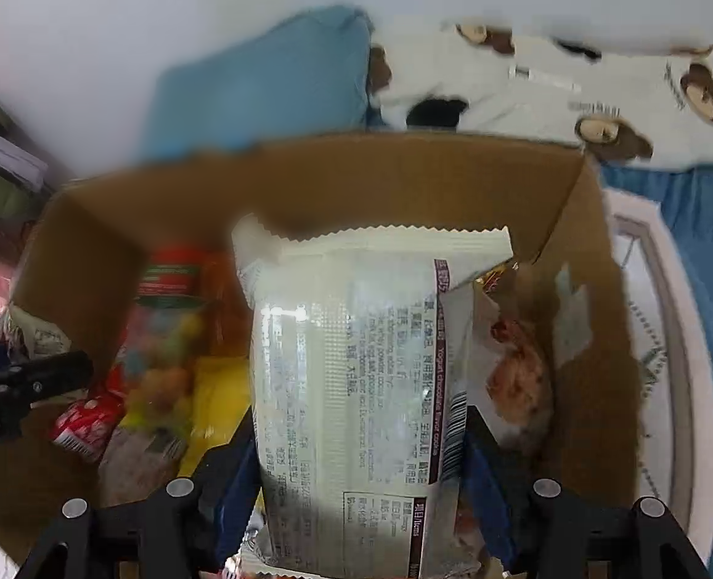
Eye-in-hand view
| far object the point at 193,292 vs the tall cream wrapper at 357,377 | point at 193,292 |
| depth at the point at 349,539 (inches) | 3.4 |
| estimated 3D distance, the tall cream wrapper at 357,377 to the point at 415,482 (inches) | 1.2 |
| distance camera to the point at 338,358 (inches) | 3.5 |
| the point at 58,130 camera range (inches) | 47.0 |
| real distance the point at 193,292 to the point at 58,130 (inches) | 65.8 |
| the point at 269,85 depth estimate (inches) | 32.6 |
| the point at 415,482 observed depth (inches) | 3.4 |
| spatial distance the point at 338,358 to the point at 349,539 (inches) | 2.0 |
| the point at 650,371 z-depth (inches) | 7.5 |
